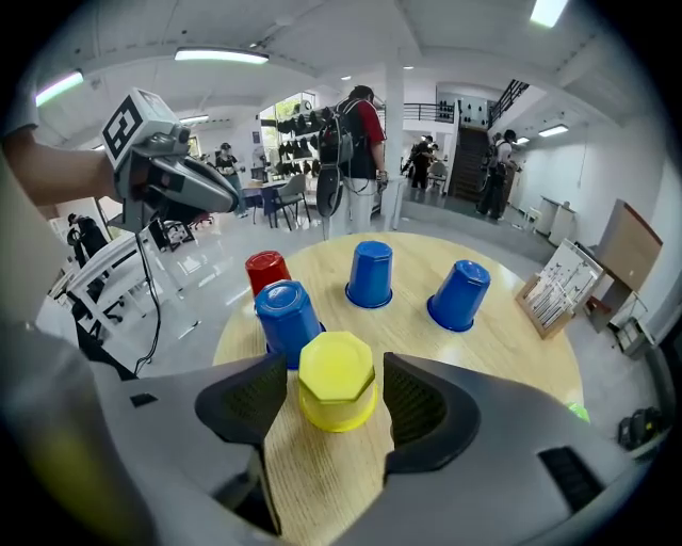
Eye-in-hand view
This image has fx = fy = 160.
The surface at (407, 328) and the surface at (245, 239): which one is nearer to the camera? the surface at (407, 328)
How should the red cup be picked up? Grip its sides gently and lift straight up, without knocking the blue cup beside it.
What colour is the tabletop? light wood brown
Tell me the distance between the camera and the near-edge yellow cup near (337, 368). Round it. about 9 centimetres
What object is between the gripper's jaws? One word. cup
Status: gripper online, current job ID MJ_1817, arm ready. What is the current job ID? MJ_1817
